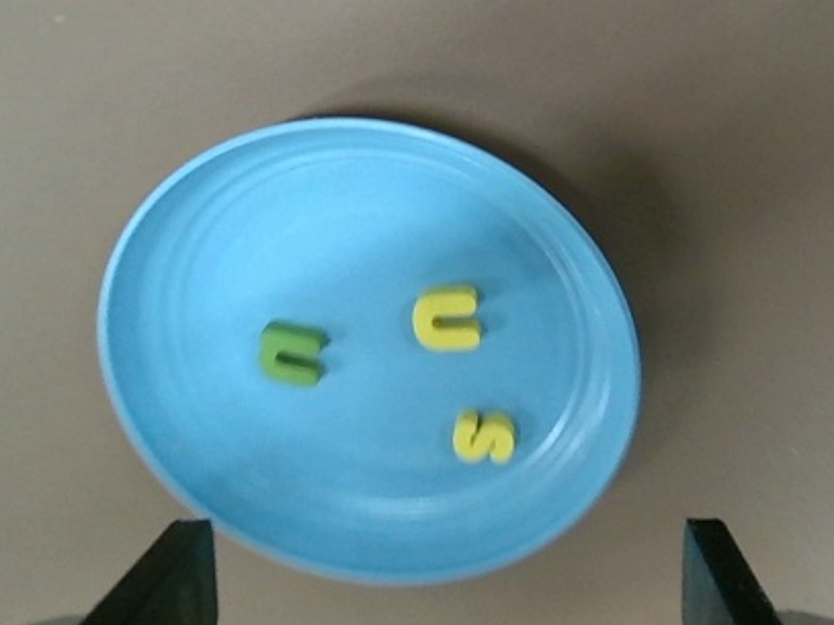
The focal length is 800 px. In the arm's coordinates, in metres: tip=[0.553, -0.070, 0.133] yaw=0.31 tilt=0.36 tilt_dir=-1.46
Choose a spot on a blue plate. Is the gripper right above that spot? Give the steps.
Blue plate: at (316, 226)
Going straight down, the gripper lands at: (498, 251)
Gap right in the image ≈ -0.066 m
Gap up in the image ≈ 0.008 m
Image right, in the arm's axes = (cos(yaw), sin(yaw)) = (cos(0.31), sin(0.31)) = (0.952, 0.305)
Image up, in the arm's axes = (-sin(yaw), cos(yaw)) = (-0.305, 0.952)
Move = gap right * image right + gap up * image up = -0.066 * (0.952, 0.305) + 0.008 * (-0.305, 0.952) = (-0.065, -0.013) m
New position = tip + move = (0.553, -0.070) + (-0.065, -0.013) = (0.488, -0.083) m
Length of the move = sqrt((-0.065)^2 + (-0.013)^2) = 0.066 m
Lined up (within 0.02 m)? 0.066 >= 0.02, so no
